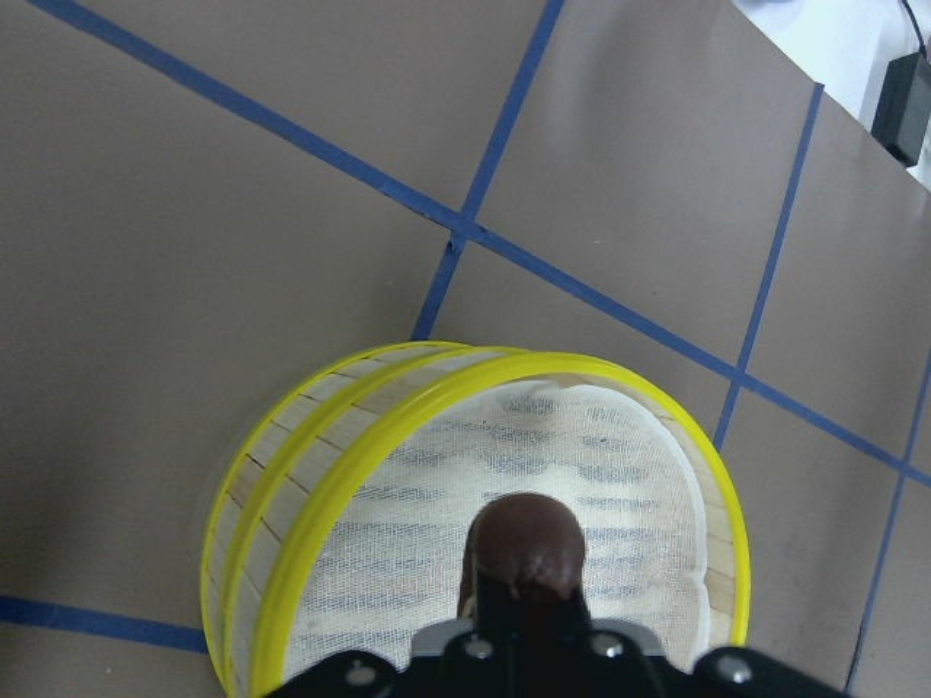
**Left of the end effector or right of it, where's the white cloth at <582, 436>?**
Right for the white cloth at <582, 436>.

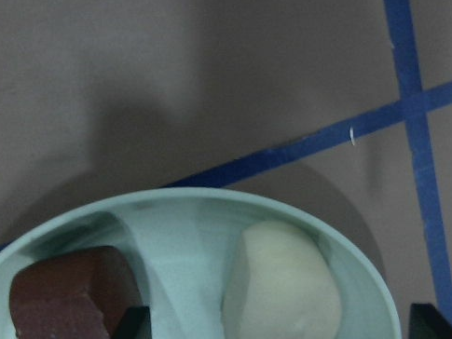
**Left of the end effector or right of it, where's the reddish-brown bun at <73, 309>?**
Left for the reddish-brown bun at <73, 309>.

